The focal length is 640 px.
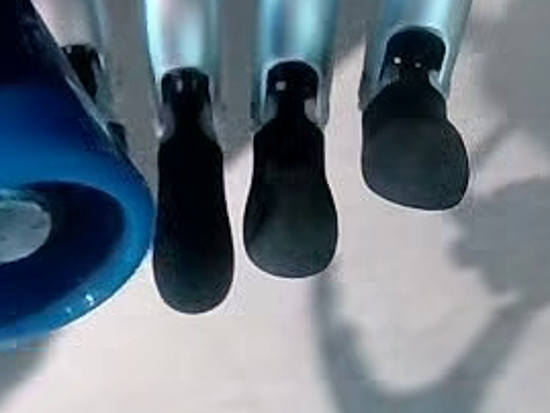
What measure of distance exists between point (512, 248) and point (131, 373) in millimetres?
187

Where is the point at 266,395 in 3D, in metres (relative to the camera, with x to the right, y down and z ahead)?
(-0.004, 0.087, 0.290)

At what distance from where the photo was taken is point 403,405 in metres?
0.27

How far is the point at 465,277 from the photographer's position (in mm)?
281

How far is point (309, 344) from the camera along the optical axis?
11.49 inches

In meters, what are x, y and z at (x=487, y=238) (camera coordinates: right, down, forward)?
(0.090, 0.014, 0.285)

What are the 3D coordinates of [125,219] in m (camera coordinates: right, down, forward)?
(-0.020, 0.002, 0.084)

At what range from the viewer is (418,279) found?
287mm

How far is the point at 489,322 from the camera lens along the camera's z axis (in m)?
0.27

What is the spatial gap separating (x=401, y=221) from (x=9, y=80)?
233mm

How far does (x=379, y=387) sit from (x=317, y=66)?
17.9cm

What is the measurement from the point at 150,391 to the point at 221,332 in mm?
47

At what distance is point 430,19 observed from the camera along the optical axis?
0.12 meters

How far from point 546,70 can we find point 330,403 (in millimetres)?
177

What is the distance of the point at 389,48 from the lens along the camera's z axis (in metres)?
0.13

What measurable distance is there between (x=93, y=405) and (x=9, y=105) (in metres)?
0.27

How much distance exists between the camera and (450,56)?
0.13 meters

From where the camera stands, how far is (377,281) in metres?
0.29
